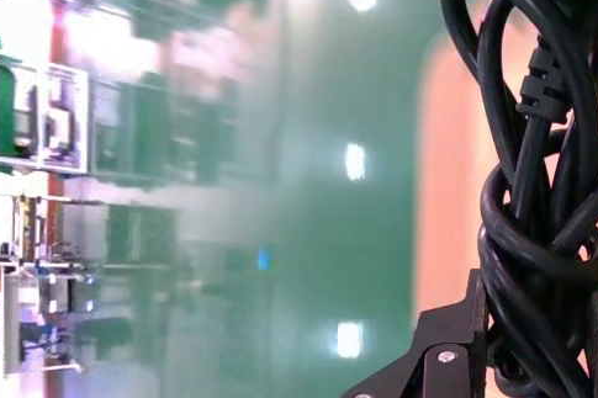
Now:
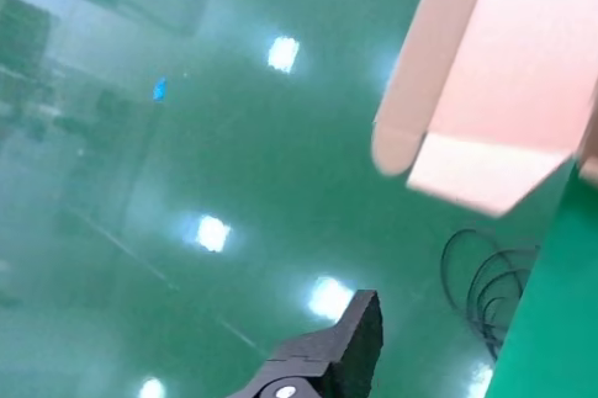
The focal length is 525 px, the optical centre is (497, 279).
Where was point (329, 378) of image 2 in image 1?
on the gripper
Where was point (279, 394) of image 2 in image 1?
on the gripper
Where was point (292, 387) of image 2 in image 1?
on the gripper
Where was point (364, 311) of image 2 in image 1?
on the gripper
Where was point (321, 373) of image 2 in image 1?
on the gripper
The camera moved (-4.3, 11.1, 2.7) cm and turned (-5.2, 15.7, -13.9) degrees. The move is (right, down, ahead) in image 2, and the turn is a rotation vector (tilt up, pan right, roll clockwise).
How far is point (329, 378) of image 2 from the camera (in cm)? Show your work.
Match in image 1: it moves with the camera, so can't triangulate
Depth ≈ 12.0 cm
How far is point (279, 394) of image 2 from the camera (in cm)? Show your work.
Match in image 1: it moves with the camera, so can't triangulate
Depth ≈ 10.7 cm
